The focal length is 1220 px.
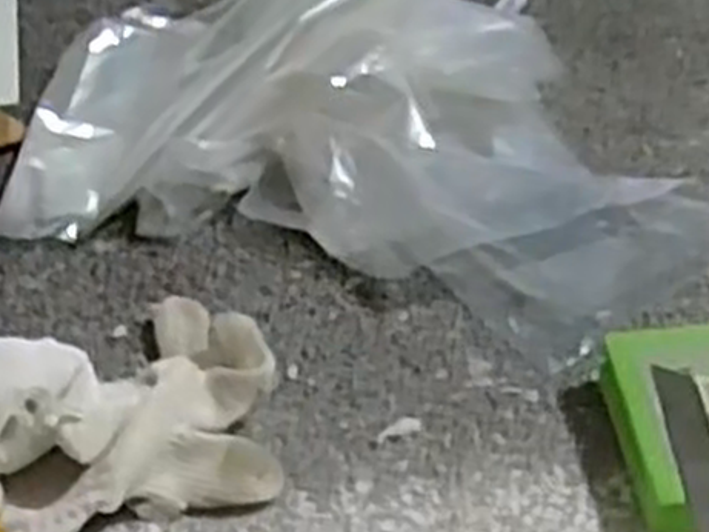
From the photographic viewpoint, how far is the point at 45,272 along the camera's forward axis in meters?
0.63

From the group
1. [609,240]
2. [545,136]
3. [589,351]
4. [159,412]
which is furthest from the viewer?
[545,136]

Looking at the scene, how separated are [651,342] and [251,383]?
17.5 centimetres

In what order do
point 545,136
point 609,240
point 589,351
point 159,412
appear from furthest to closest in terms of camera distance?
point 545,136
point 609,240
point 589,351
point 159,412

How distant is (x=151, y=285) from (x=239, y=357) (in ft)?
0.35

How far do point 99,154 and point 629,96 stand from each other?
31.4 centimetres

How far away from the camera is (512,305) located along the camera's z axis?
597 millimetres

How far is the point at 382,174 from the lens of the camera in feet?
2.06

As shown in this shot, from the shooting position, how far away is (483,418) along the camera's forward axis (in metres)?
0.54

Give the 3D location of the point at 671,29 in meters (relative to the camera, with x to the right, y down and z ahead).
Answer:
(0.203, -0.152, 0.779)

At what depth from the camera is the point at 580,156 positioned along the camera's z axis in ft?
2.24

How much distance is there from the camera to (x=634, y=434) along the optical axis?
0.50 metres

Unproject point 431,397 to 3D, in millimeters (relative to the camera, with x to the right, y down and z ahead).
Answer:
(35, 60, 557)

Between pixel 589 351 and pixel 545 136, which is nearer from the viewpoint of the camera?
pixel 589 351

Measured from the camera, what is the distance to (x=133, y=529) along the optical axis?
1.683ft

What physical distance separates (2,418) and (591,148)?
0.36m

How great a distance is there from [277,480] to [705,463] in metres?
0.17

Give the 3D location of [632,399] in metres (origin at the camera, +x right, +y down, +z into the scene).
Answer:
(0.116, 0.056, 0.509)

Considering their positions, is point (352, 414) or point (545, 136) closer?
point (352, 414)

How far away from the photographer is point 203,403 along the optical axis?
0.53 m

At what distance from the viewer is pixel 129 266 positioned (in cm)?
63.4

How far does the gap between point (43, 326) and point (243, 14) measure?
22.7cm

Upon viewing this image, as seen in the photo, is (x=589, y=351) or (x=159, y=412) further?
(x=589, y=351)
